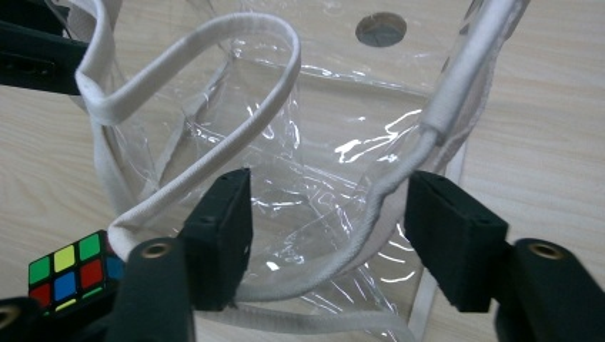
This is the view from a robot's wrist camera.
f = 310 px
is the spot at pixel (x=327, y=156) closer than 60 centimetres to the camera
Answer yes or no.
yes
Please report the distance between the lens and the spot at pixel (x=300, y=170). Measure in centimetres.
26.3 centimetres
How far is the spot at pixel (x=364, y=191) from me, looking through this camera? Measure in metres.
0.244 metres
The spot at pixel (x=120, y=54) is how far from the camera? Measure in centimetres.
37.6 centimetres
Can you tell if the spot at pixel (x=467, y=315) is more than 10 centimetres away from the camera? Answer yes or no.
yes
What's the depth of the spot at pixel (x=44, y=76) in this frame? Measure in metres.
0.129 metres
